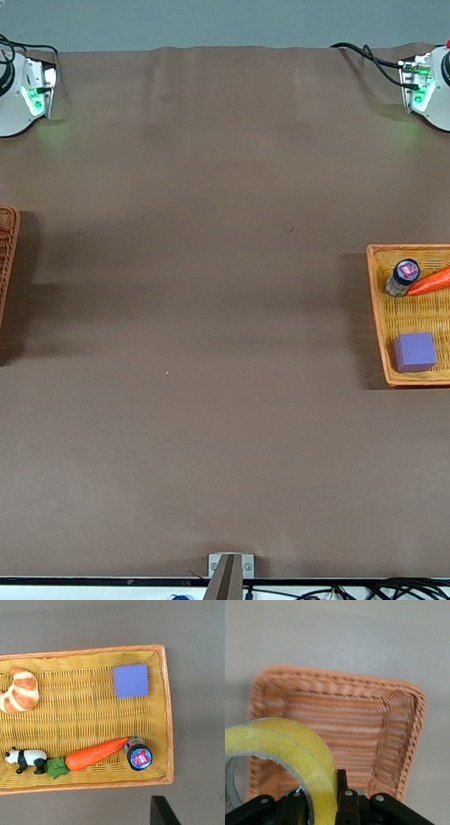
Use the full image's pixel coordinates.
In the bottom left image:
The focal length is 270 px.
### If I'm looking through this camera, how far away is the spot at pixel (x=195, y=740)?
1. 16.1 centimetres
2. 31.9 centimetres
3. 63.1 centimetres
3

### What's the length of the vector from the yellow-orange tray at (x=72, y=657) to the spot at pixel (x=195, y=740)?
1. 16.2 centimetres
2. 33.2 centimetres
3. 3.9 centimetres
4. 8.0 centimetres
2

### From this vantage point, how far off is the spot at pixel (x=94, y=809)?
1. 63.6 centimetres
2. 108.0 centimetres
1

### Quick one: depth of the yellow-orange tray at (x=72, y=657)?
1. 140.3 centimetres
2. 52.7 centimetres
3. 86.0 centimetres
2

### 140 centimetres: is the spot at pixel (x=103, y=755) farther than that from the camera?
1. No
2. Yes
1

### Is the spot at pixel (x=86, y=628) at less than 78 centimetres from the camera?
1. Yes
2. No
1

